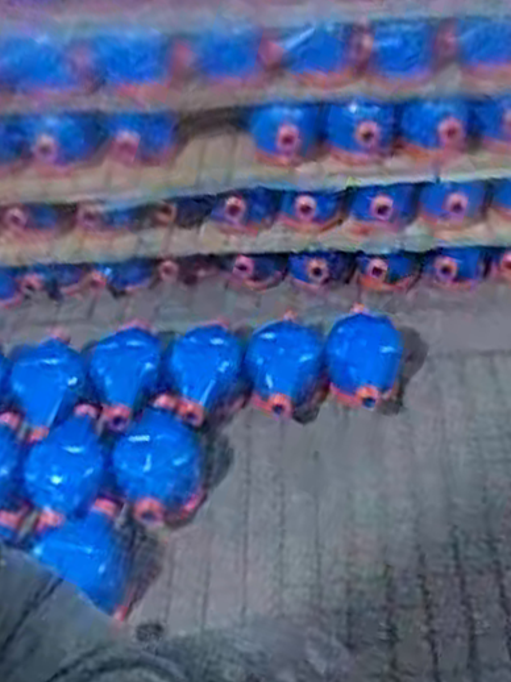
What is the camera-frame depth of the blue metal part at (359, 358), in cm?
119.8
